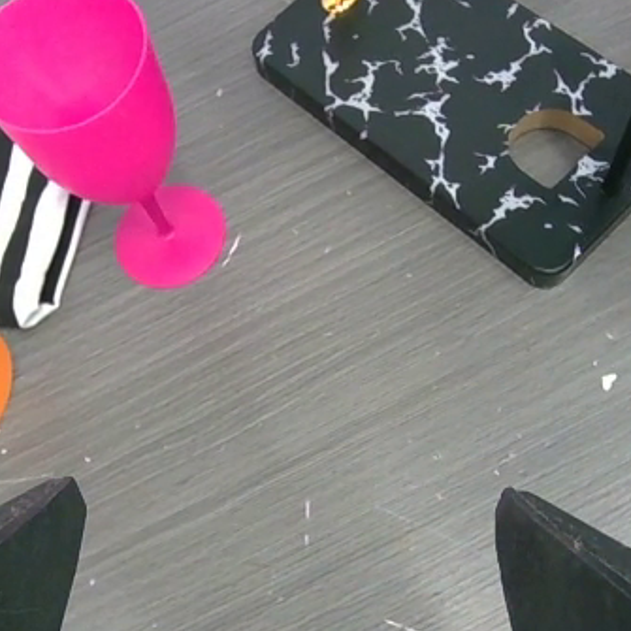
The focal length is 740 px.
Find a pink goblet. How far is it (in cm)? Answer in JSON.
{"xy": [64, 64], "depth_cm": 36.9}
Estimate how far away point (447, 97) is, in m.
0.459
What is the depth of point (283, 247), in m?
0.467
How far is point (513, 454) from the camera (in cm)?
41.1
